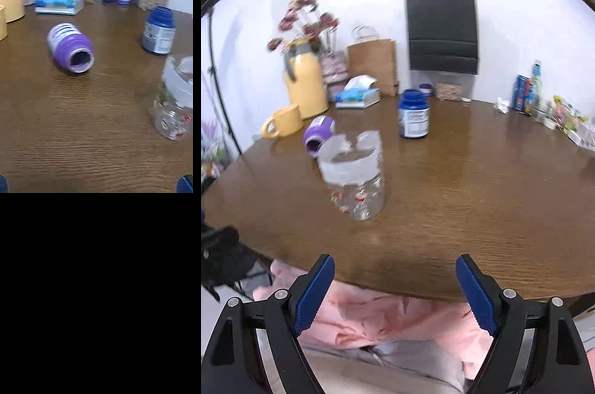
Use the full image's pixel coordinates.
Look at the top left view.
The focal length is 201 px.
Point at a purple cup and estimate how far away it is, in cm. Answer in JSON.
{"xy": [71, 47], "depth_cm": 29.4}
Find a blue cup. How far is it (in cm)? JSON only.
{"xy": [158, 31], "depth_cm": 35.8}
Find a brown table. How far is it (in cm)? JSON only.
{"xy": [27, 122], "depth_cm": 24.9}
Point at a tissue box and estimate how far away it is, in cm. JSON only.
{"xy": [60, 0], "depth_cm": 52.3}
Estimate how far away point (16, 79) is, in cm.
31.3
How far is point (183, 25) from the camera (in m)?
0.59
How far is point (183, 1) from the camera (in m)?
0.72
